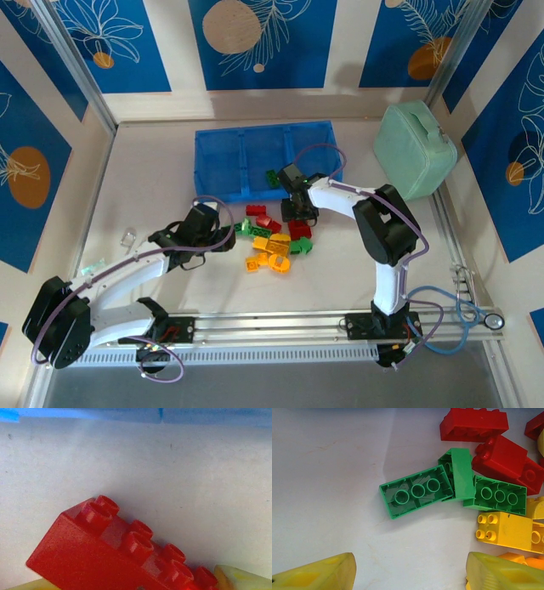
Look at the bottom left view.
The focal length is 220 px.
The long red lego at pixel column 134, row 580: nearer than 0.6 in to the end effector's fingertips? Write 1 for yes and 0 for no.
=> 0
